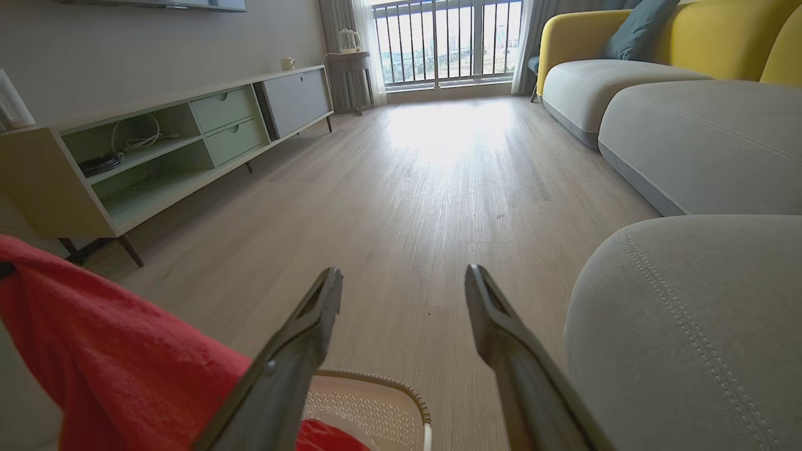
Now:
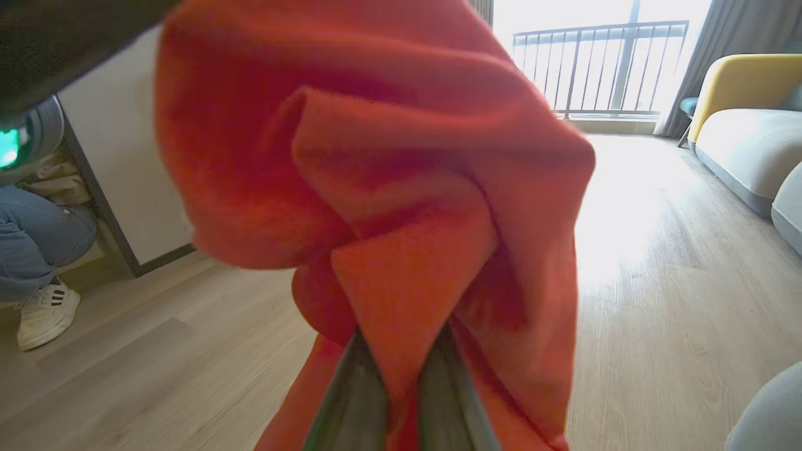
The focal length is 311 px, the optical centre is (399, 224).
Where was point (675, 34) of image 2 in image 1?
[514, 1]
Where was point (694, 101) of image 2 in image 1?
[537, 59]
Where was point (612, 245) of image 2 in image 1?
[481, 194]
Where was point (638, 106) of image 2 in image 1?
[495, 69]
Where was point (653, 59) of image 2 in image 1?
[501, 23]
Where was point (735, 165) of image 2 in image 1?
[570, 110]
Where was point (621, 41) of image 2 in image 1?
[471, 8]
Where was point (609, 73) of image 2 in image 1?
[467, 41]
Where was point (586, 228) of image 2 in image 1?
[459, 184]
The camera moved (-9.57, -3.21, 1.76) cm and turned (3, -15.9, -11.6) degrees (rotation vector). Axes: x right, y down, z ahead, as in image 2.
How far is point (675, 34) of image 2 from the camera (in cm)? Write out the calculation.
Same point in image 1: (514, 1)
Lens distortion: too large to triangulate
Depth by eye: about 268.9 cm
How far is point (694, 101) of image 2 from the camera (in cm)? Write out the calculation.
Same point in image 1: (537, 59)
Lens distortion: too large to triangulate
Depth by eye: about 235.0 cm
